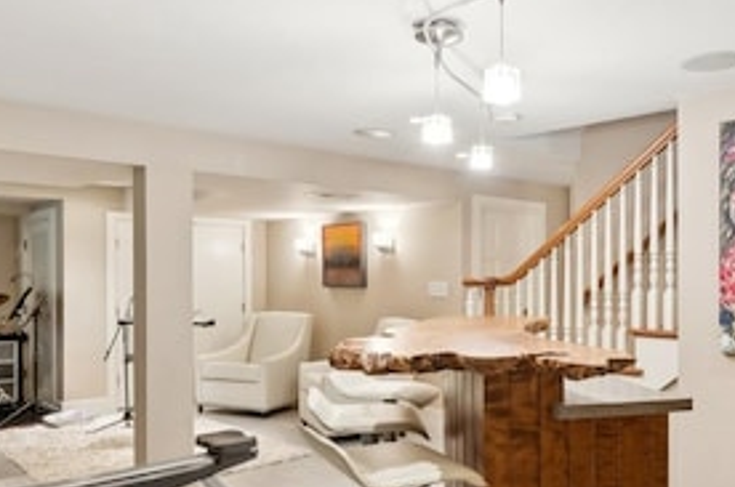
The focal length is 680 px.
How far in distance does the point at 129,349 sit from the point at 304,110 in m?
4.20

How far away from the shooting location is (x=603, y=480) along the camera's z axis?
72.7 inches

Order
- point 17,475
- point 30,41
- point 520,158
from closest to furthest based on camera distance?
point 30,41 → point 17,475 → point 520,158

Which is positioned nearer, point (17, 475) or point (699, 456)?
point (699, 456)

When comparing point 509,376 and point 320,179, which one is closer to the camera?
point 509,376

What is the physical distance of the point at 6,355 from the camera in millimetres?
7602

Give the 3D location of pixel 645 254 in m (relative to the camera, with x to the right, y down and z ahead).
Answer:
(1.67, 0.07, 3.84)

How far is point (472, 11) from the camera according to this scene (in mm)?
2425

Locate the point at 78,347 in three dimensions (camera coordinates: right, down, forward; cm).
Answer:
(-289, 111, 734)

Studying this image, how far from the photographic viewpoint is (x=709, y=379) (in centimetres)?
308

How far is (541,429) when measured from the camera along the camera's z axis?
6.00ft

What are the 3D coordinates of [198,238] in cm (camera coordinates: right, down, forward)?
(-185, -2, 808)

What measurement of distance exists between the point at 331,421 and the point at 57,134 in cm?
253

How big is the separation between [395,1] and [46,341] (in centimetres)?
648

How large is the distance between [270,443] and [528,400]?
414 centimetres

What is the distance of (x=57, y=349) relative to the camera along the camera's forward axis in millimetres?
7333

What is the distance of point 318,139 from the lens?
15.6 ft

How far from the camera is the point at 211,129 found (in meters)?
4.52

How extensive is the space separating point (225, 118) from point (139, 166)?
615 millimetres

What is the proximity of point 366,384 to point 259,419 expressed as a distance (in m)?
3.72

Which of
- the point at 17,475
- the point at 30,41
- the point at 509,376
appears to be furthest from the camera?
the point at 17,475

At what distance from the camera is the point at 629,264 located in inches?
153
